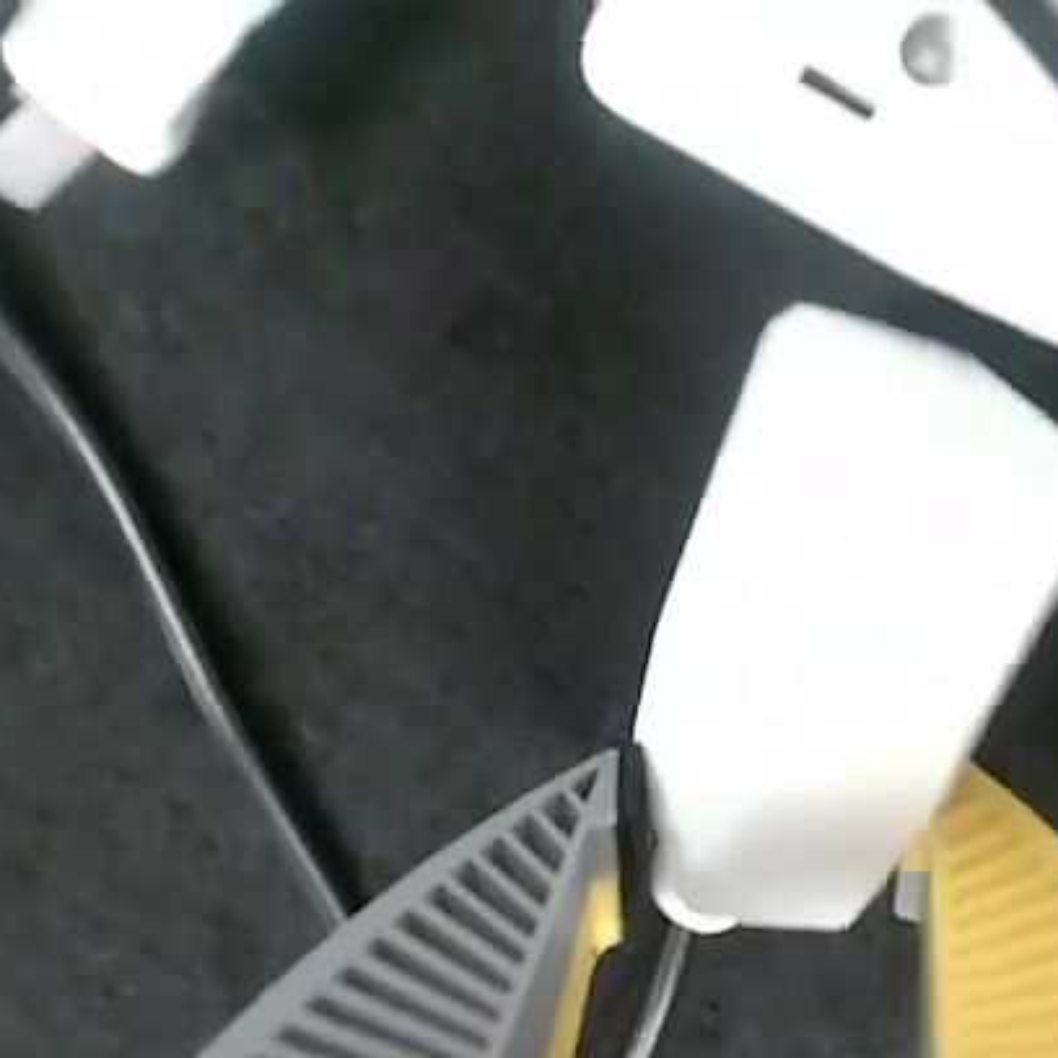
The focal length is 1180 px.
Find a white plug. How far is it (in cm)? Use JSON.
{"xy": [864, 610], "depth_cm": 9.6}
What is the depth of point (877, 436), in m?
0.094
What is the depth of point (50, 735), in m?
0.139
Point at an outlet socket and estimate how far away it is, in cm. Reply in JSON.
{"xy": [929, 128], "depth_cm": 9.7}
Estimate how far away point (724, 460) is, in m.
0.111
